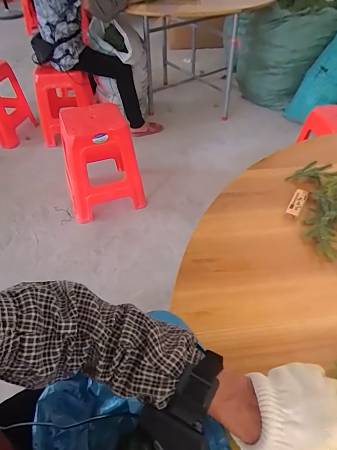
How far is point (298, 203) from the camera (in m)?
0.574
